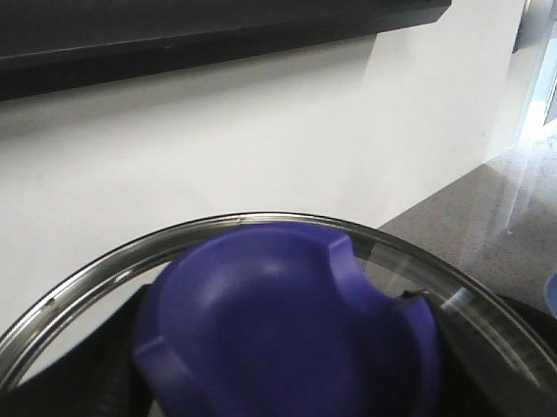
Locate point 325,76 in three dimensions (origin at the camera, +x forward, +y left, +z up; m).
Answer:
(0.494, -0.049, 0.137)

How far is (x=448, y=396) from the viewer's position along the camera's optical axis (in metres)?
0.100

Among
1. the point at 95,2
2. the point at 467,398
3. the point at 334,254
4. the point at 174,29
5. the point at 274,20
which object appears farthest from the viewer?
the point at 274,20

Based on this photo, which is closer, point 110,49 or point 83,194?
point 110,49

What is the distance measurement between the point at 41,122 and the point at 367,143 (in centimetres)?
39.1

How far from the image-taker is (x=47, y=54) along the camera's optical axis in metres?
0.237

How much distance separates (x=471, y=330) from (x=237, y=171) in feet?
1.230

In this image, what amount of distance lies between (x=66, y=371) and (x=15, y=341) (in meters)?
0.087

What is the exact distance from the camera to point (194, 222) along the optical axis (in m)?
0.191

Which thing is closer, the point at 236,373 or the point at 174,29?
the point at 236,373

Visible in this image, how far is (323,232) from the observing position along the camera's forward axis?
0.123 m

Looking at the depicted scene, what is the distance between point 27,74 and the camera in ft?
0.774

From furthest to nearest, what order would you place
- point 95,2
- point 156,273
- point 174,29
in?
point 174,29, point 95,2, point 156,273

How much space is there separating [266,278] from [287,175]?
15.69 inches

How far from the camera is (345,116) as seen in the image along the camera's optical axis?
1.785 ft

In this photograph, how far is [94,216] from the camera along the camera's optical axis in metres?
0.364

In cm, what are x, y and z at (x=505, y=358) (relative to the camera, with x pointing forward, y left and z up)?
(8.3, -3.8, -2.5)

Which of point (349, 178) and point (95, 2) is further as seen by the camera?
point (349, 178)

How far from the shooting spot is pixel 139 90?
1.159ft

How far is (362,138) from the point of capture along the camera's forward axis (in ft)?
1.919

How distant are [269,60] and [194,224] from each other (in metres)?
0.281

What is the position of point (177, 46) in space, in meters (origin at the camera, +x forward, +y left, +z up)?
(0.284, 0.060, 0.096)

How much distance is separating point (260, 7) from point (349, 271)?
0.873 feet
